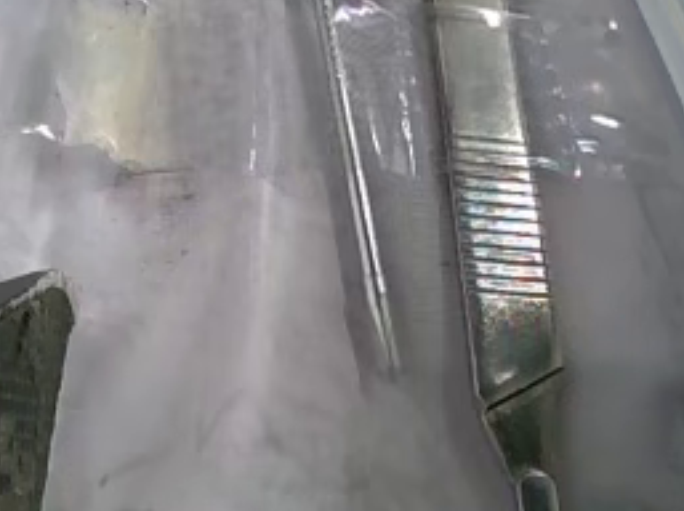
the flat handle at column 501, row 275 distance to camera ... 11.1 cm
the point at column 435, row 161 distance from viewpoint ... 12.2 cm
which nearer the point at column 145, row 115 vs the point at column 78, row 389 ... The point at column 78, row 389
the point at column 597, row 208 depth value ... 11.7 cm
